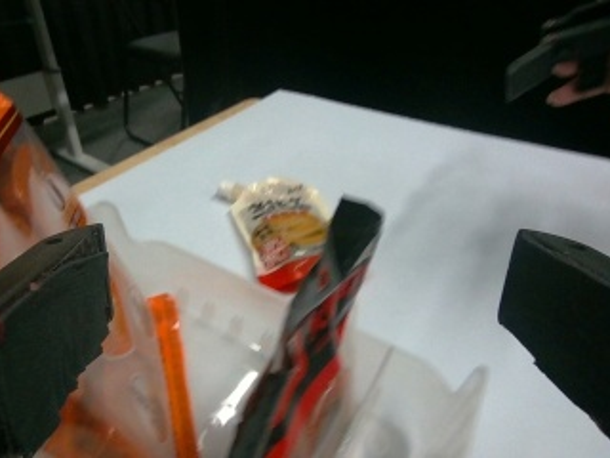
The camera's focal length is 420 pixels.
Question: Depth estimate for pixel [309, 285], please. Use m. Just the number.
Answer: 0.138

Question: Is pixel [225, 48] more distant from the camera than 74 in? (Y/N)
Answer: N

